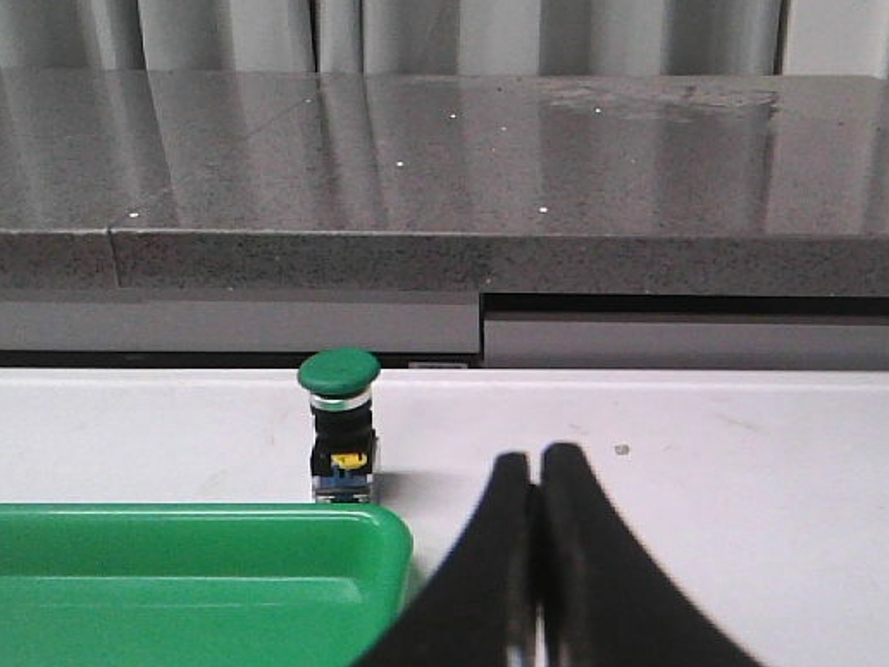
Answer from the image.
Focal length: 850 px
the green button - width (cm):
3.7
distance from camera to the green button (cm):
39.9
